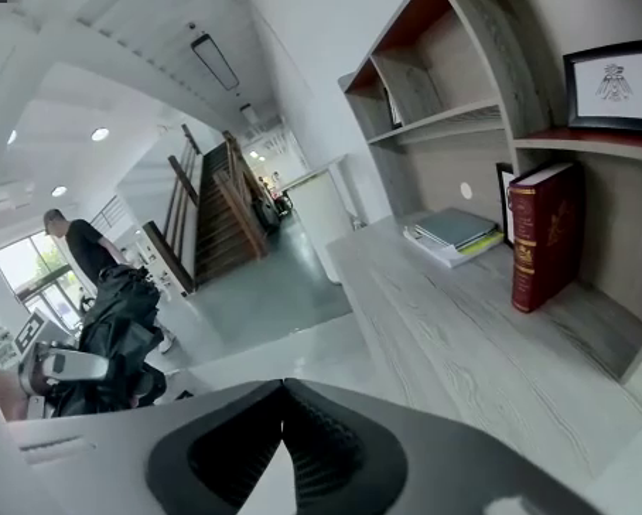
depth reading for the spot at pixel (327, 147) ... 2.18 m
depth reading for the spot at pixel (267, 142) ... 4.54 m
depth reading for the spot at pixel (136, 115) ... 2.71 m
